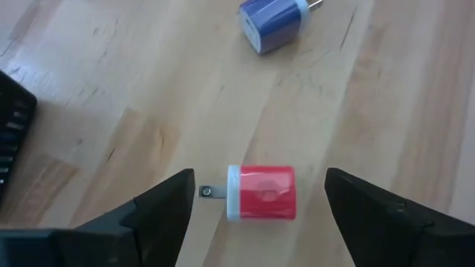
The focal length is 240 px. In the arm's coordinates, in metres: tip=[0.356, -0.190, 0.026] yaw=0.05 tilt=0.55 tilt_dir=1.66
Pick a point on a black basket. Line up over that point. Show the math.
Black basket: pixel (17, 99)
Going straight down, the gripper lands at: (259, 178)
Gap right in the picture ≈ -0.150 m
Gap up in the picture ≈ 0.050 m
Picture right, in the arm's axes = (cos(yaw), sin(yaw)) = (cos(0.05), sin(0.05)) = (0.999, 0.050)
Picture up, in the arm's axes = (-sin(yaw), cos(yaw)) = (-0.050, 0.999)
Move = gap right · picture right + gap up · picture up = -0.150 · (0.999, 0.050) + 0.050 · (-0.050, 0.999) = (-0.152, 0.042) m
New position = tip + move = (0.356, -0.190) + (-0.152, 0.042) = (0.204, -0.148) m
Distance to move = √((-0.152)² + 0.042²) = 0.158 m
Lined up before moving (within 0.02 m)? 0.158 ≥ 0.02, so no
